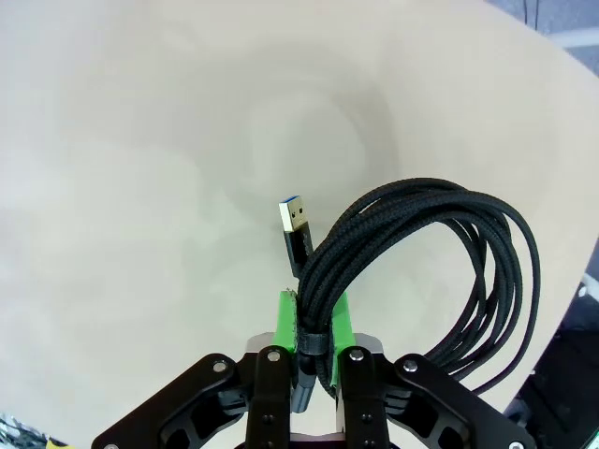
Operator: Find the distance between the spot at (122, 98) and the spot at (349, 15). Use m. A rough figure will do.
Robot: 0.17 m
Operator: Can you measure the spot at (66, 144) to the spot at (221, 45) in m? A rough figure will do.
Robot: 0.14 m
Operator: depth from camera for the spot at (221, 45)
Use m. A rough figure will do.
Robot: 0.20 m
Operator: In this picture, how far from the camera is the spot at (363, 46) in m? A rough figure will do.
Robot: 0.20 m
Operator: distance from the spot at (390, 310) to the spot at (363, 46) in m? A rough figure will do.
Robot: 0.20 m
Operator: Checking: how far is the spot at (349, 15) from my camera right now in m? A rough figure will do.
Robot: 0.19 m
